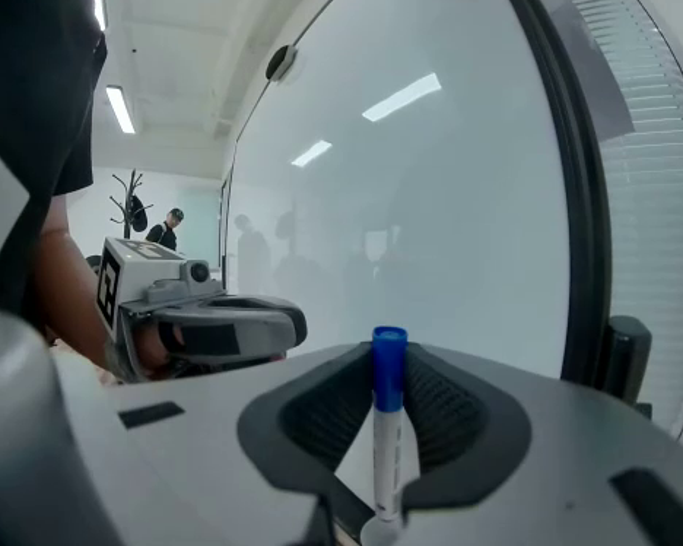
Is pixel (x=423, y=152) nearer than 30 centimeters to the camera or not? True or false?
True.
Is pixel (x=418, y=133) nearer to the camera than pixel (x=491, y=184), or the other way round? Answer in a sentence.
It looks like pixel (x=491, y=184) is nearer.
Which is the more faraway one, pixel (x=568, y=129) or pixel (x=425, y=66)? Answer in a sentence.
It's pixel (x=425, y=66).
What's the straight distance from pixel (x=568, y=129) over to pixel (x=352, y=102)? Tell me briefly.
Approximately 23.5 centimeters.
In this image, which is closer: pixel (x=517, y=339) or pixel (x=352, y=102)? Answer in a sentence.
That's pixel (x=517, y=339).
